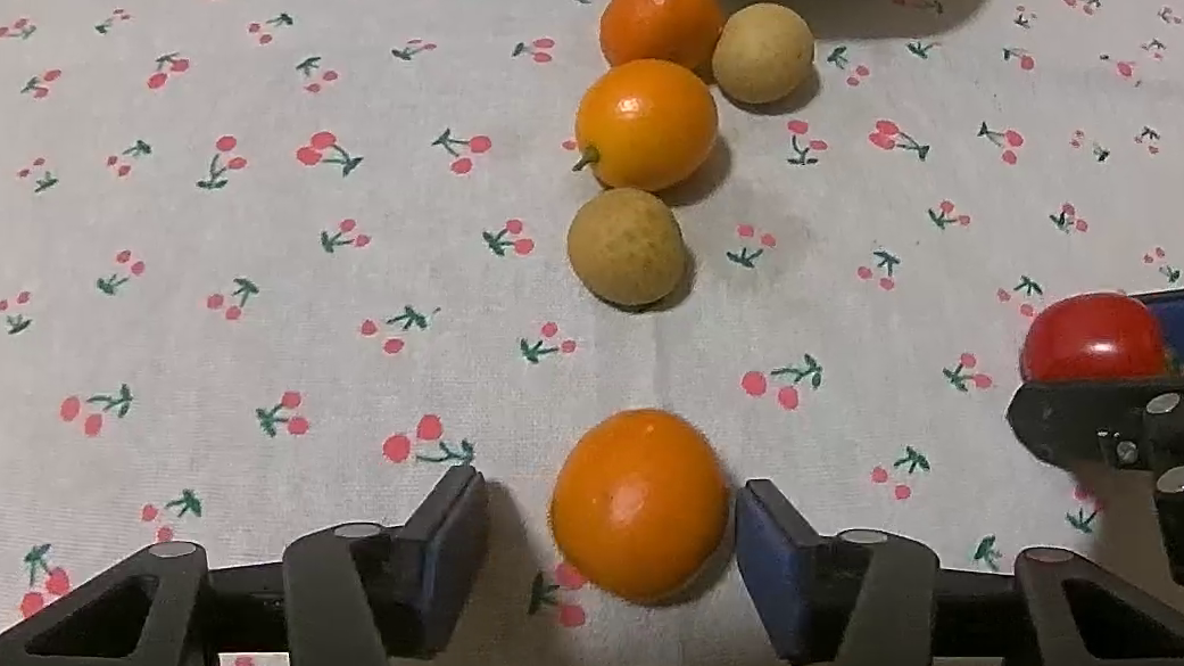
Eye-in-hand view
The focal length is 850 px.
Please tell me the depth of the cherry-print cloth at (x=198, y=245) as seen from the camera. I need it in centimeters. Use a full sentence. Measured from the camera, the cherry-print cloth at (x=198, y=245) is 20.0 cm away.
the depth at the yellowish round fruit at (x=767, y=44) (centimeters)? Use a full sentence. The yellowish round fruit at (x=767, y=44) appears at a camera distance of 22.6 cm.
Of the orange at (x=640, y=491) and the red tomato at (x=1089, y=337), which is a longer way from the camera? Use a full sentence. Given the orange at (x=640, y=491) and the red tomato at (x=1089, y=337), the farther one from the lens is the red tomato.
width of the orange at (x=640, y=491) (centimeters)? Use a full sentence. The orange at (x=640, y=491) measures 3.0 cm across.
